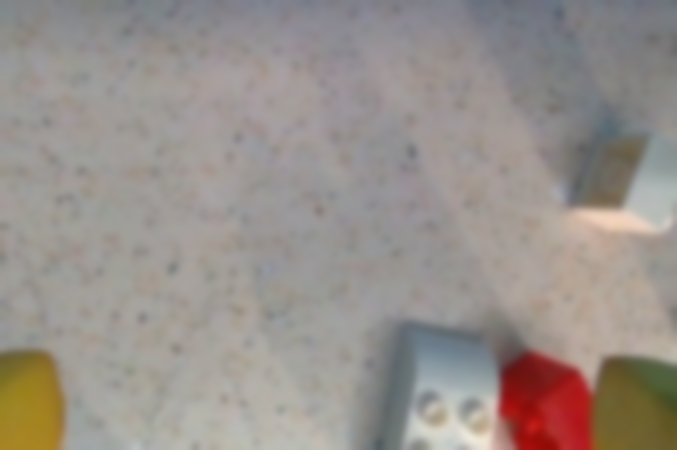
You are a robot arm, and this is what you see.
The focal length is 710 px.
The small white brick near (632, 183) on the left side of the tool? no
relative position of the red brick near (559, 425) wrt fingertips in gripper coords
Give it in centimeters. right: 7.8 cm / down: 11.9 cm / forward: 9.7 cm
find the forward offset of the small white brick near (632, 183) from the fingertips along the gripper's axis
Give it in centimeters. 14.7 cm
